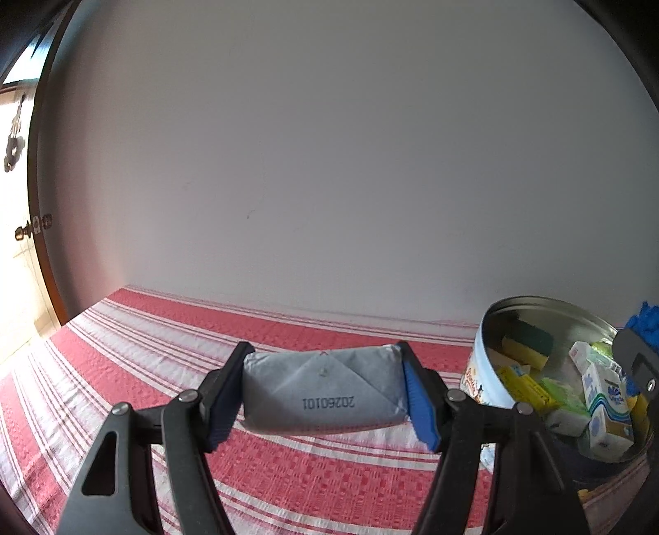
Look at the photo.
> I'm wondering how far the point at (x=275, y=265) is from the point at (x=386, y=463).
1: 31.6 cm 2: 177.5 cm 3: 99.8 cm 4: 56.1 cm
1
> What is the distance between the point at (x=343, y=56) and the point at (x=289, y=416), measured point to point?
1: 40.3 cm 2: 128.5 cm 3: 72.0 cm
1
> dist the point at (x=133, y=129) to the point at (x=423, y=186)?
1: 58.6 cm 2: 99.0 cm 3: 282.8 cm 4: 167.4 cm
1
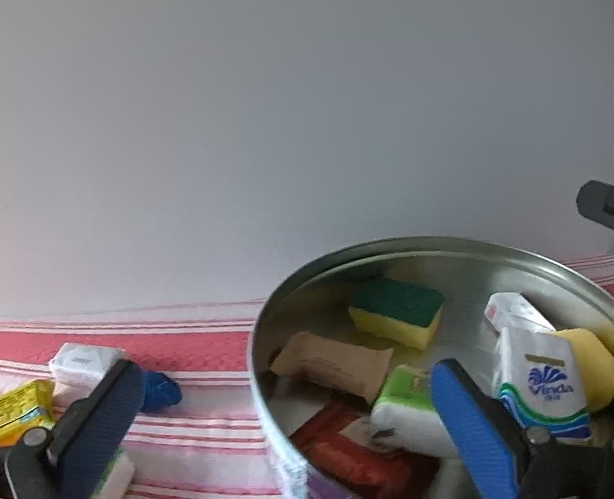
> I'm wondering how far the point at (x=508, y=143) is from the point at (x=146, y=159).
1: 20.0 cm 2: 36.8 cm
2
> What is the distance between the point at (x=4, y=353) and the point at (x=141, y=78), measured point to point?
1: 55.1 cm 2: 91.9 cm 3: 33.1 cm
3
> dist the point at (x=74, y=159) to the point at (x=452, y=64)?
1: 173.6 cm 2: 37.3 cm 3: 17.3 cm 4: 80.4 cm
2
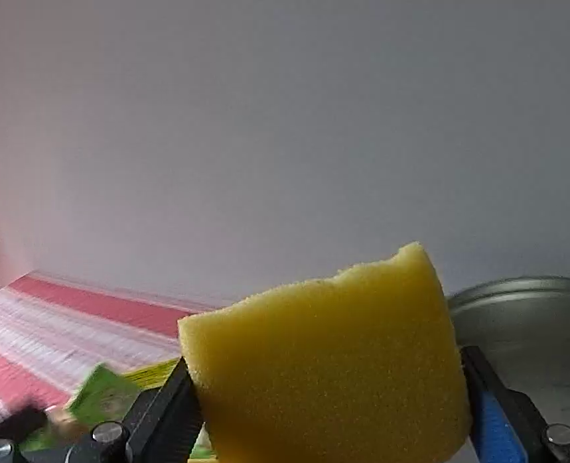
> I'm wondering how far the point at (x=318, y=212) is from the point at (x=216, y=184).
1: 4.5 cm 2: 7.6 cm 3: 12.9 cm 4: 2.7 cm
3
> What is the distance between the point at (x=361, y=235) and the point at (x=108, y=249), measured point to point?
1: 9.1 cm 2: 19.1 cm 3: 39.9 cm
3
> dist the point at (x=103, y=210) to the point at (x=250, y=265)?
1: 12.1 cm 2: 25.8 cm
2
